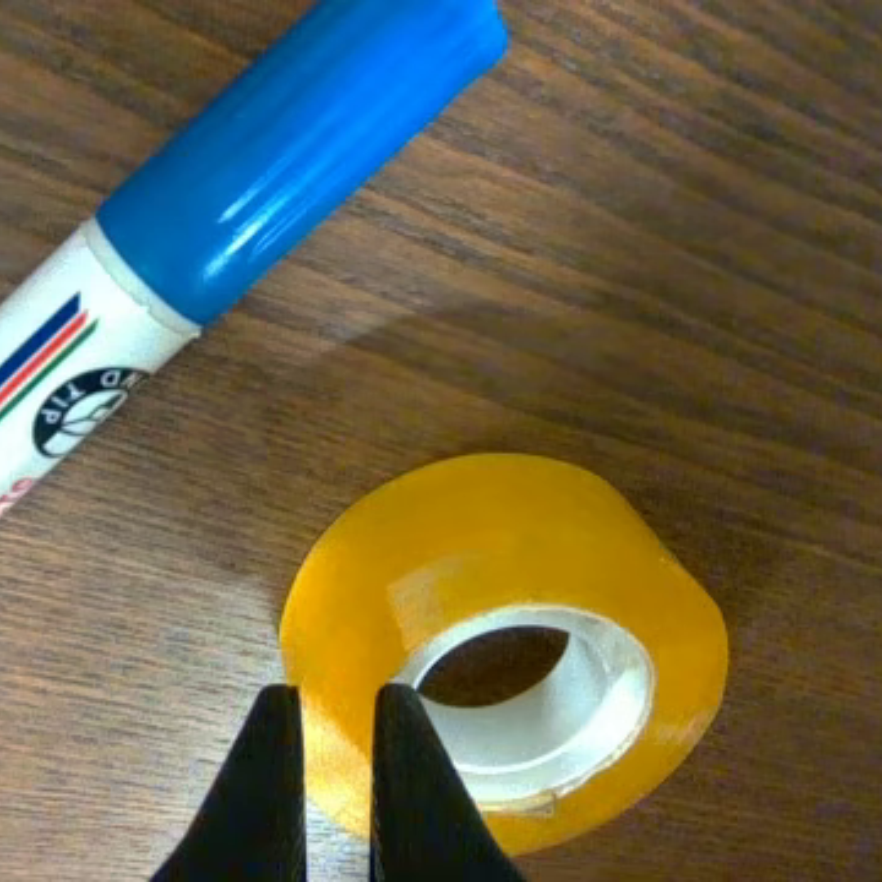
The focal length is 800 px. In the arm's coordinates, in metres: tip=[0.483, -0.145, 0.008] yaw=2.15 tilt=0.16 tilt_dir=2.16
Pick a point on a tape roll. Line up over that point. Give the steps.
Tape roll: pixel (496, 542)
Going straight down, the gripper lands at: (339, 724)
Offset right in the picture ≈ 0.018 m
Offset up in the picture ≈ 0.022 m
Picture right, in the arm's axes = (cos(yaw), sin(yaw)) = (cos(2.15), sin(2.15)) = (-0.547, 0.837)
Picture up, in the arm's axes = (-sin(yaw), cos(yaw)) = (-0.837, -0.547)
Move = offset right · picture right + offset up · picture up = 0.018 · (-0.547, 0.837) + 0.022 · (-0.837, -0.547) = (-0.028, 0.003) m
Target = tip + move = (0.483, -0.145) + (-0.028, 0.003) = (0.455, -0.142) m
Distance to move = √((-0.028)² + 0.003²) = 0.028 m
Already lined up (within 0.02 m)? 0.028 ≥ 0.02, so no
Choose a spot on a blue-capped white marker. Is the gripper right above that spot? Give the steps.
Blue-capped white marker: pixel (376, 60)
Going straight down, the gripper lands at: (339, 724)
Offset right in the picture ≈ 0.004 m
Offset up in the picture ≈ 0.072 m
Picture right, in the arm's axes = (cos(yaw), sin(yaw)) = (cos(2.15), sin(2.15)) = (-0.547, 0.837)
Picture up, in the arm's axes = (-sin(yaw), cos(yaw)) = (-0.837, -0.547)
Move = offset right · picture right + offset up · picture up = 0.004 · (-0.547, 0.837) + 0.072 · (-0.837, -0.547) = (-0.062, -0.036) m
Target = tip + move = (0.483, -0.145) + (-0.062, -0.036) = (0.421, -0.181) m
Distance to move = √((-0.062)² + (-0.036)²) = 0.072 m
Lined up (within 0.02 m)? 0.072 ≥ 0.02, so no
